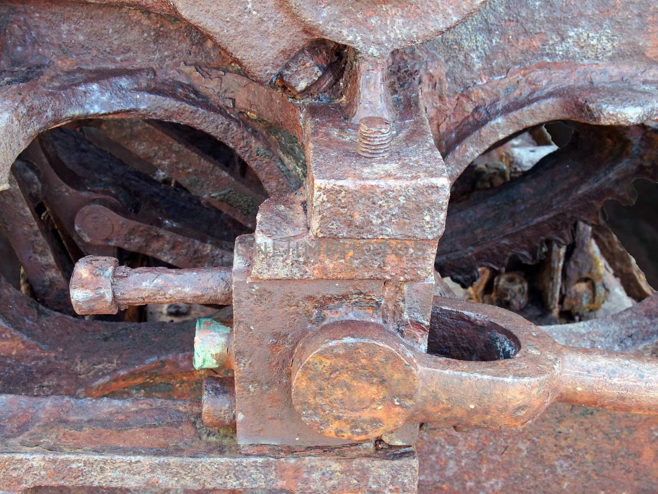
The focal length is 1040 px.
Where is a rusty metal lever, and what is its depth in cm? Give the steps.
Pixel: (143, 286)
Endpoints: (70, 286), (230, 286)
Size in the image = 230 − 70 = 160 px
Physical size ≈ 14.4 cm
Depth = focal length × physical size ÷ size in the image = 1040 × 14.4 ÷ 160 = 93.6 cm
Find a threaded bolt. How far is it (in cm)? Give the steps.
Pixel: (374, 137)
Endpoints: (373, 157), (376, 117)
Size in the image = √((376 − 373)² + (157 − 117)²) = 40 px
Physical size ≈ 3.5 cm
Depth = focal length × physical size ÷ size in the image = 1040 × 3.5 ÷ 40 = 91.0 cm
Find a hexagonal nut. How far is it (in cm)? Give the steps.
Pixel: (93, 286)
Endpoints: (91, 313), (95, 255)
Size in the image = √((95 − 91)² + (313 − 255)²) = 58 px
Physical size ≈ 5.1 cm
Depth = focal length × physical size ÷ size in the image = 1040 × 5.1 ÷ 58 = 91.4 cm
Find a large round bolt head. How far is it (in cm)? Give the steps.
Pixel: (353, 381)
Endpoints: (293, 360), (413, 402)
Size in the image = √((413 − 293)² + (402 − 360)²) = 127 px
Physical size ≈ 11.1 cm
Depth = focal length × physical size ÷ size in the image = 1040 × 11.1 ÷ 127 = 90.9 cm
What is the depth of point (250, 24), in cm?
96.0
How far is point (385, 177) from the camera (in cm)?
86.0
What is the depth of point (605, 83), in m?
1.148
